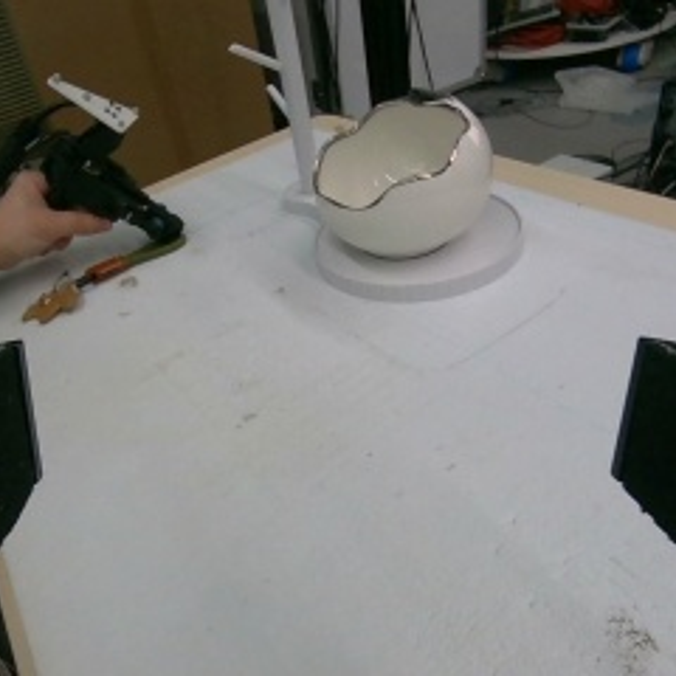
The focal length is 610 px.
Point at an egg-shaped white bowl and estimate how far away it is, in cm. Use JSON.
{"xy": [409, 195], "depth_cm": 41.3}
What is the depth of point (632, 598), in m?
0.253
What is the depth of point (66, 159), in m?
0.542
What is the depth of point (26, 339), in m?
0.529
